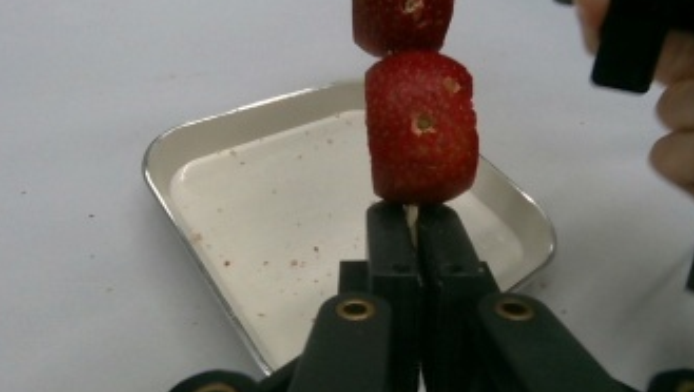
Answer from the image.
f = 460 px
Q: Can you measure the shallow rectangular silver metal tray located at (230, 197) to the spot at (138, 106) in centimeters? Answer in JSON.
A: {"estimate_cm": 8.6}
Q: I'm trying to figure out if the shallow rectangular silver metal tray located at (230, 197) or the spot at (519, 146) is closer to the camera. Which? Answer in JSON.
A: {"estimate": "shallow rectangular silver metal tray located at (230, 197)"}
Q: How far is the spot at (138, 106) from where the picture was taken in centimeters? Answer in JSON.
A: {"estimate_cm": 25.3}
